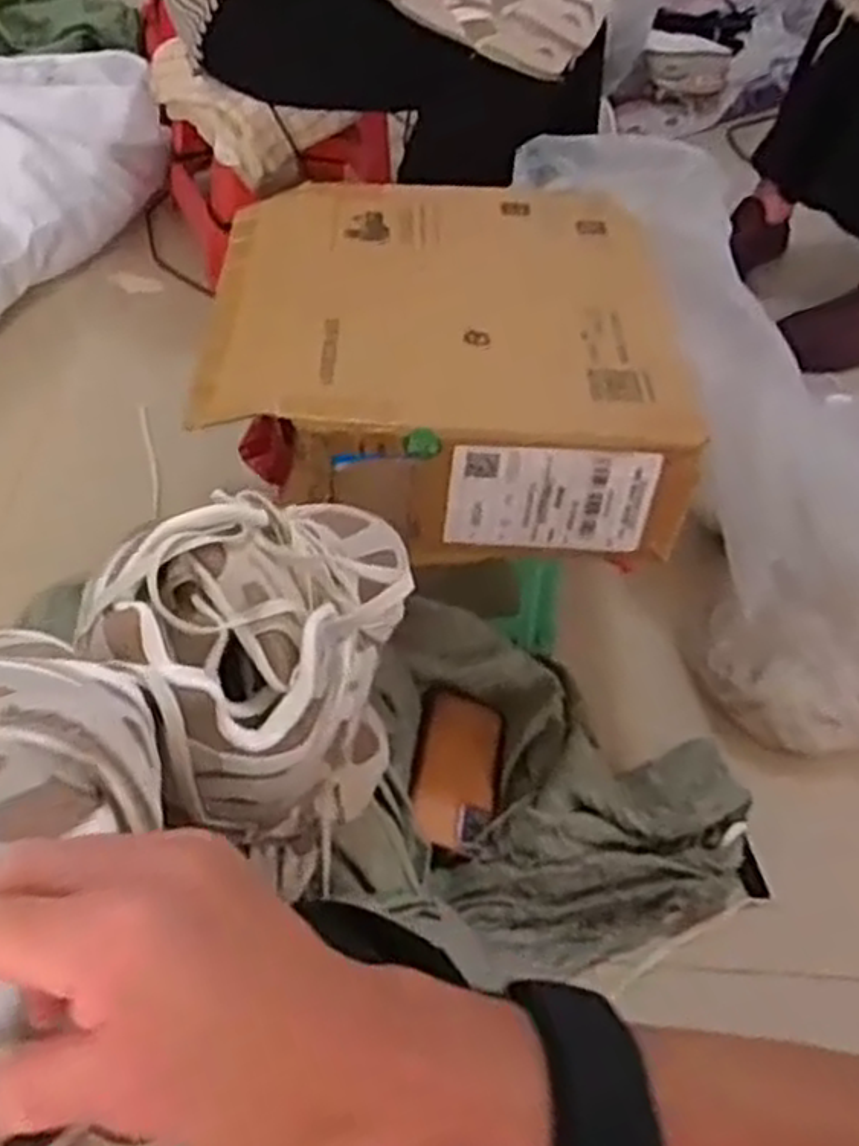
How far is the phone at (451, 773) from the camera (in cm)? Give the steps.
Edge pixels: (468, 697), (445, 852)
Real size parallel to the image plane ~ 13.7 cm
Apparent size = sqrt((468 - 445)**2 + (852 - 697)**2) = 157 px
Focal length ~ 1030 px
Depth = focal length * real size / apparent size = 1030 * 13.7 / 157 = 89.9 cm
